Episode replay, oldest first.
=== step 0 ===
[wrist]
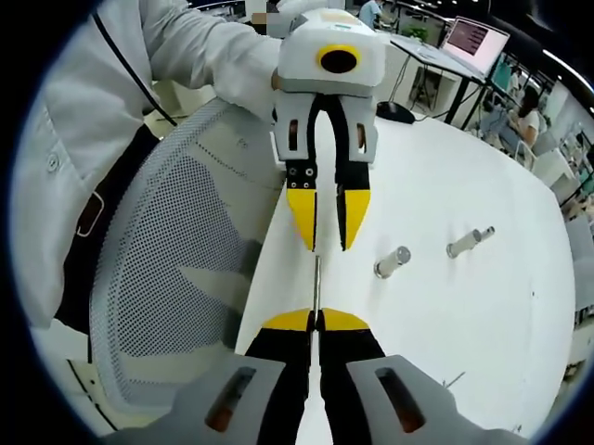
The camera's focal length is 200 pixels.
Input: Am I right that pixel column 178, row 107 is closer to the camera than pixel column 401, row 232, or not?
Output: nope
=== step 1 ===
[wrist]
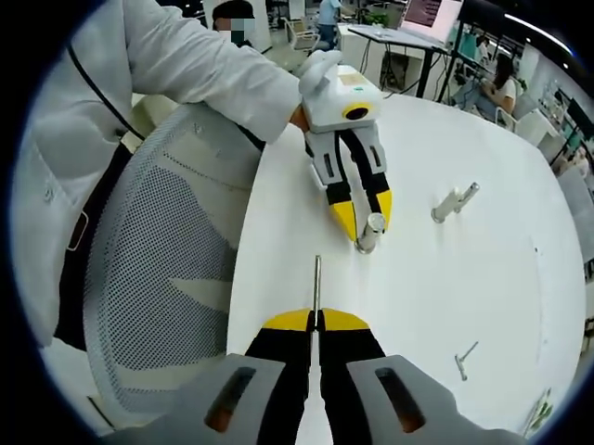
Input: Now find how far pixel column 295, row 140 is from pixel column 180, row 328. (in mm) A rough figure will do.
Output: 351 millimetres
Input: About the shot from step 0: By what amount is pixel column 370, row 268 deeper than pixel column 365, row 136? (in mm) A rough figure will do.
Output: 105 millimetres
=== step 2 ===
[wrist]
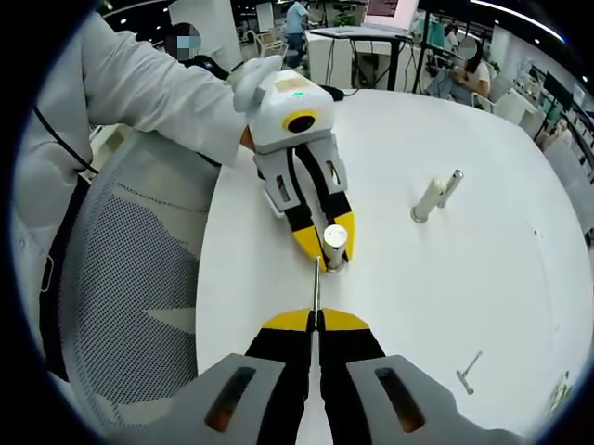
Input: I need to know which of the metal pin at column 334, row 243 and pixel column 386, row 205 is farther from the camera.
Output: pixel column 386, row 205
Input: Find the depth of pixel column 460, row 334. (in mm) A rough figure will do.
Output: 146 millimetres
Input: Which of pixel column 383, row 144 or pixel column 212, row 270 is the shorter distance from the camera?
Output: pixel column 212, row 270
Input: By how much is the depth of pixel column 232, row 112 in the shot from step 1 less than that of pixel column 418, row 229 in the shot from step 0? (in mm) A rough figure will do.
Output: 49 millimetres
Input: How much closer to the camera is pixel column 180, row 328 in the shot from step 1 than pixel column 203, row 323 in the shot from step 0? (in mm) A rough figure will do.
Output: 27 millimetres
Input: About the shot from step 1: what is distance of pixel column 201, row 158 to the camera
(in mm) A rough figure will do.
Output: 248 millimetres
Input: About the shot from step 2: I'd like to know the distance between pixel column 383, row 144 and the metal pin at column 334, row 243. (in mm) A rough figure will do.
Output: 238 millimetres
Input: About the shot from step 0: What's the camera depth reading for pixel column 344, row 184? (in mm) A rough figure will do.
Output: 139 millimetres
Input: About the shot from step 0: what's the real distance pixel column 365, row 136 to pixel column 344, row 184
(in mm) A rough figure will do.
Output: 44 millimetres
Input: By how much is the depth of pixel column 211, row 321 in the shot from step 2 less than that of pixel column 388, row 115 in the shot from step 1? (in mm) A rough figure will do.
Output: 191 millimetres
